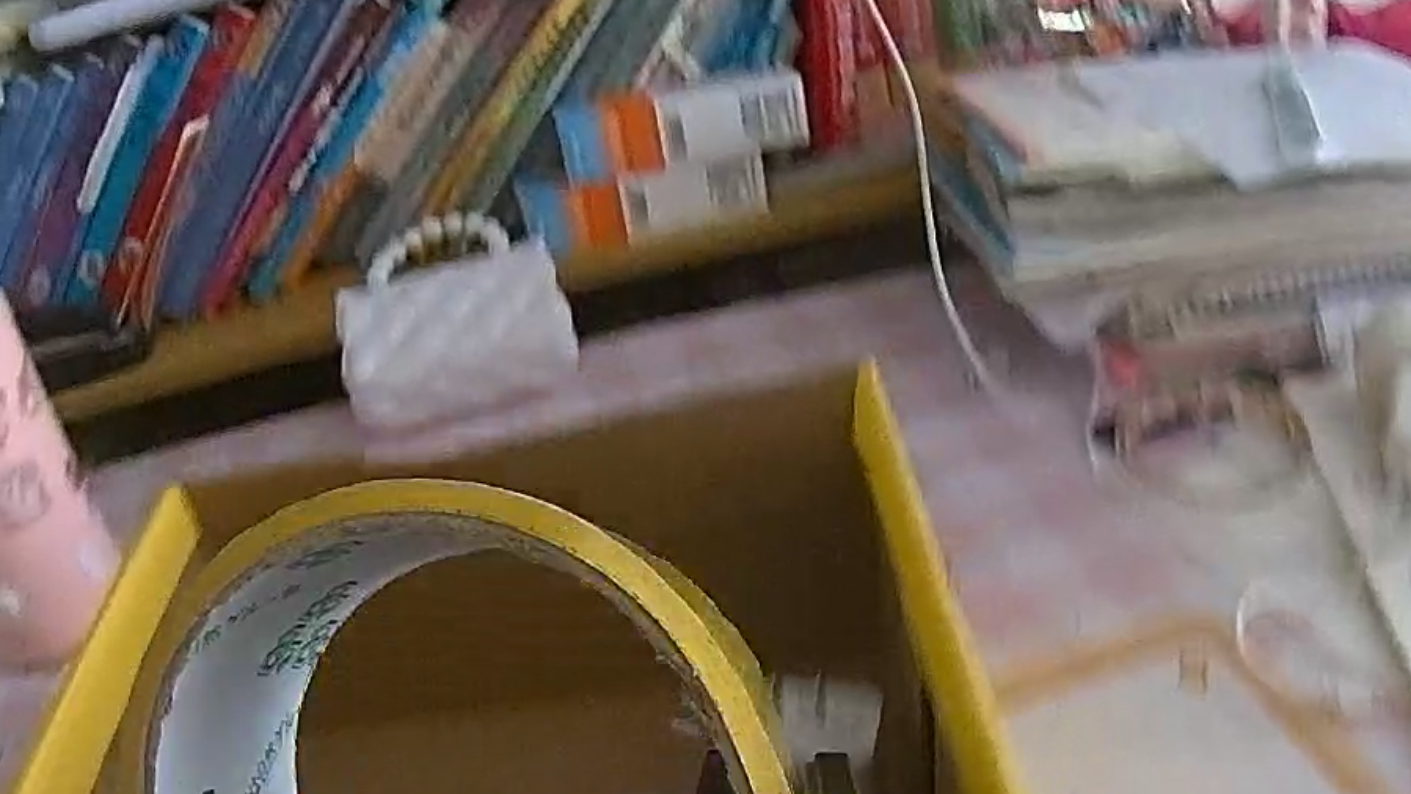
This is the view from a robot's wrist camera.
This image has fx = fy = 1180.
By the rule that equal-sized things look smaller with distance, which of two equal-sized objects at these positions would seem largest, the yellow tape roll @ (226, 673) or the white quilted pouch @ (435, 333)?
Answer:
the yellow tape roll
Dragging both straight at the camera, does the yellow tape roll @ (226, 673) reach it before the white quilted pouch @ (435, 333)?
Answer:
yes
